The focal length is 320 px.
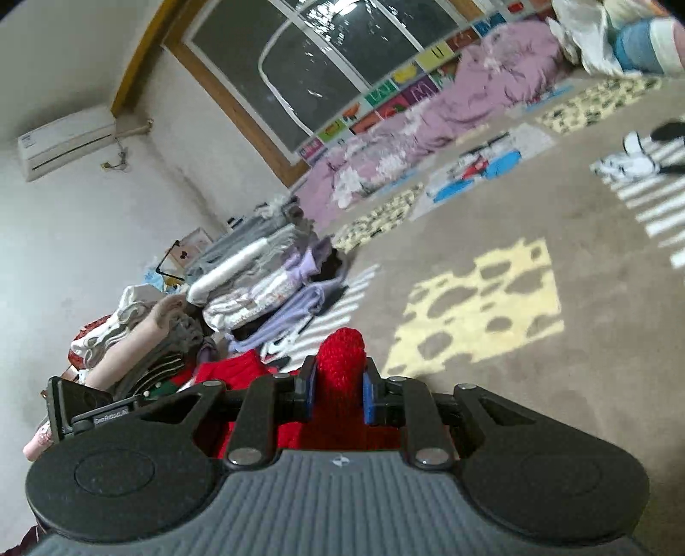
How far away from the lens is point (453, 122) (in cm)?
102.6

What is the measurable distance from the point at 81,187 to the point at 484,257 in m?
2.37

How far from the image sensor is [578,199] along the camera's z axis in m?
0.22

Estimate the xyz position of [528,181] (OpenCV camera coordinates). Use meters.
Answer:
(0.233, -0.131, 0.326)

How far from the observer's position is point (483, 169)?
19.56 inches

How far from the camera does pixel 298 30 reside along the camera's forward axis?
130.1 cm

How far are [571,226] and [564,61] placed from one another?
1066 mm

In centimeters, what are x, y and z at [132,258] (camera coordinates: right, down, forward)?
(-130.8, -19.3, 171.3)

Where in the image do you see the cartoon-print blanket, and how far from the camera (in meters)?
[492, 368], 0.162 meters

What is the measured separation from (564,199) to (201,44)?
2333mm

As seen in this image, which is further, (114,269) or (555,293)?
(114,269)

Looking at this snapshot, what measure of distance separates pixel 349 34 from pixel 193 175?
5.031ft

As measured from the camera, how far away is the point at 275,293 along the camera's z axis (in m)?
0.50

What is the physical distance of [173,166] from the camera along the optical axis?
84.72 inches

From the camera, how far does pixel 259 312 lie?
52.4cm

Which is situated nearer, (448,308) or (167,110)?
(448,308)

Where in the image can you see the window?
(326, 69)

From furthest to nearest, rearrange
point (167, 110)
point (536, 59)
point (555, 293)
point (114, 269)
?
1. point (167, 110)
2. point (114, 269)
3. point (536, 59)
4. point (555, 293)

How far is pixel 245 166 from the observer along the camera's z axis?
6.338 feet
